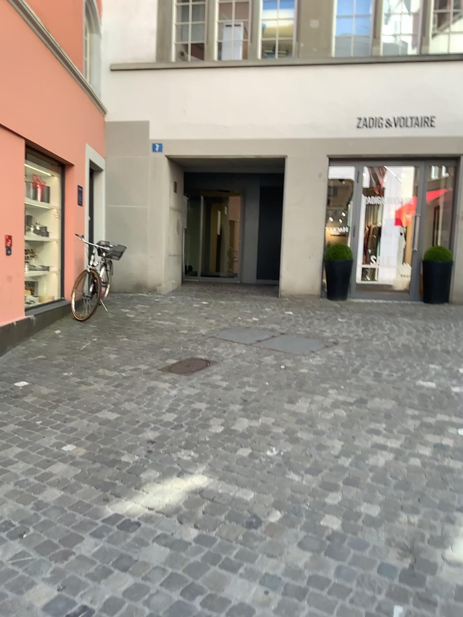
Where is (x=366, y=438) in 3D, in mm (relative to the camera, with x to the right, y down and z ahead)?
(837, 825, 3211)

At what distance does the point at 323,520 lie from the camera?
2359 millimetres

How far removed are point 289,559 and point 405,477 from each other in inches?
37.3

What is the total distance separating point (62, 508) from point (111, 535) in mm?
346

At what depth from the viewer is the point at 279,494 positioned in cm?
258

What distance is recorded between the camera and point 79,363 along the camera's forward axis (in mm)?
4750

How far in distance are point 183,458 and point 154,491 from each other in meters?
0.38

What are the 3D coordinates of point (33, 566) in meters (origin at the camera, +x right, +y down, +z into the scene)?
(-0.79, 1.04, 2.05)

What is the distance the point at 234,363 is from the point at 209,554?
271cm

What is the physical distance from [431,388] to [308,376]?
0.99 m

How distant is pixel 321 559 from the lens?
210 centimetres

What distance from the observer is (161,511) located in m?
2.42

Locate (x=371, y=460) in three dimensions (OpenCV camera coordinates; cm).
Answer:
(79, 87, 293)

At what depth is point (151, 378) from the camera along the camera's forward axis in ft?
14.3

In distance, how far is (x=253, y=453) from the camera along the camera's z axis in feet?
9.91

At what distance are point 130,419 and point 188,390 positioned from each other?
684 millimetres

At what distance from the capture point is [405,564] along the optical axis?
2.07 metres

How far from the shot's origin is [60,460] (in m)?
2.92
